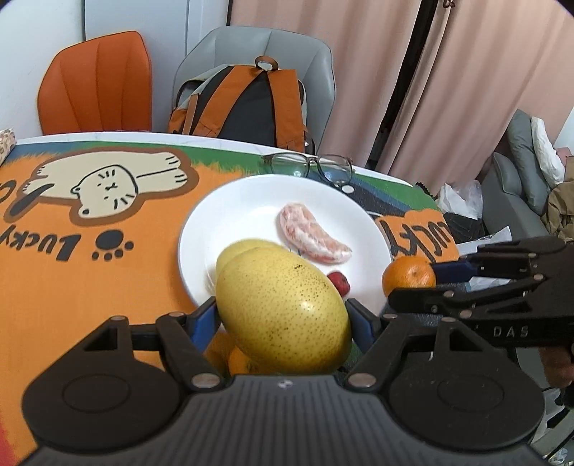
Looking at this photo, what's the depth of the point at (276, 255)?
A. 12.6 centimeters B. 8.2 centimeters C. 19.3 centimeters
A
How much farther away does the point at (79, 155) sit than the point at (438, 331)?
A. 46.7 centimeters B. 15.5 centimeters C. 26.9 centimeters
C
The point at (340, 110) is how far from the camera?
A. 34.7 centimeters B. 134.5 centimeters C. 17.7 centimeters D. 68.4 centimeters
B
